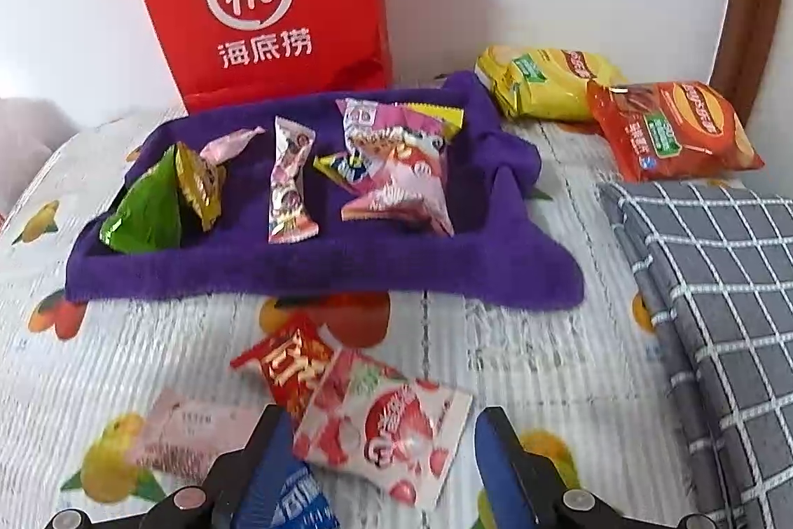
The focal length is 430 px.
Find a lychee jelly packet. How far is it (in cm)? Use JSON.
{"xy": [389, 428], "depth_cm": 21.0}
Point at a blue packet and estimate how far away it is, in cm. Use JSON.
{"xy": [303, 513], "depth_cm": 18.7}
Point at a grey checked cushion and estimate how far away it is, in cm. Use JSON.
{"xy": [751, 292], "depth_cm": 22.2}
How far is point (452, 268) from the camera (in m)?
0.257
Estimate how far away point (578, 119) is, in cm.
38.5
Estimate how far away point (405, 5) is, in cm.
41.3
